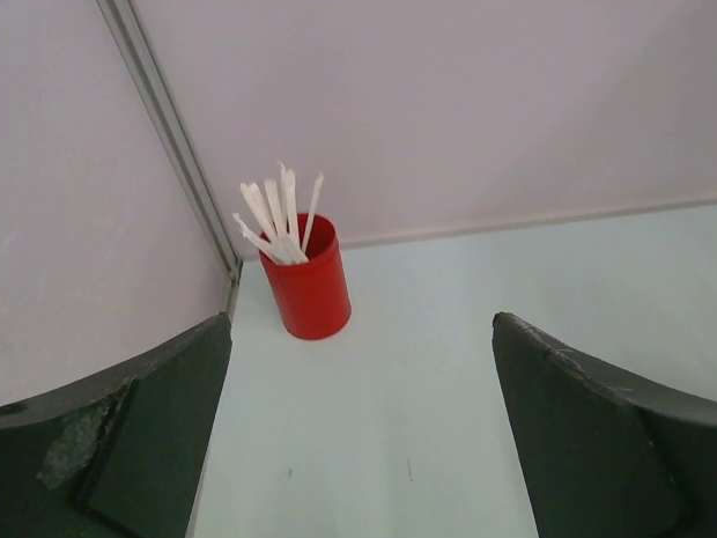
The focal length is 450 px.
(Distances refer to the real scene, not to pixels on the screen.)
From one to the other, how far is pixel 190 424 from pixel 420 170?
25.47 inches

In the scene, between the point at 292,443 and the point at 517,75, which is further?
the point at 517,75

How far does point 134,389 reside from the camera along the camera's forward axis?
0.09 m

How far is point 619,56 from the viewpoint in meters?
0.61

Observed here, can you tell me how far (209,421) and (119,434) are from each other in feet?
0.16

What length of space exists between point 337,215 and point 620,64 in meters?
0.47

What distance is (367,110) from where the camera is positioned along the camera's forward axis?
644mm

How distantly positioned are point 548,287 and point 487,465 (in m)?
0.29

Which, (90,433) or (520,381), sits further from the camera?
(520,381)

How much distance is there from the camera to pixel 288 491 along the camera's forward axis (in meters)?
0.51

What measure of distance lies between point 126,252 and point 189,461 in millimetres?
462

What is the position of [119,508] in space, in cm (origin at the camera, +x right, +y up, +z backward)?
(-4.5, -4.5, -8.4)

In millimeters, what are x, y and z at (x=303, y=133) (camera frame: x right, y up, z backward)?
(-80, 198, -665)

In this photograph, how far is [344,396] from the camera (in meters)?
0.58

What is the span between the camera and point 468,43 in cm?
58.9

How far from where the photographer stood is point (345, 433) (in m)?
0.55

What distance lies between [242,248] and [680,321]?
685 millimetres

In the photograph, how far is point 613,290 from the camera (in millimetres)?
652

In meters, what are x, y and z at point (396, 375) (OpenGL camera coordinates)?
(0.050, -0.141, -0.595)

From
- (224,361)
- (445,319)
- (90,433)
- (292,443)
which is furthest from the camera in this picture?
(445,319)

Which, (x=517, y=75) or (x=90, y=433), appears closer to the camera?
(x=90, y=433)

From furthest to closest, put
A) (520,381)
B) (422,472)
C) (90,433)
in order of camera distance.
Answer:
(422,472)
(520,381)
(90,433)

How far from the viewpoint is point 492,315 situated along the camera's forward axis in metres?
0.65
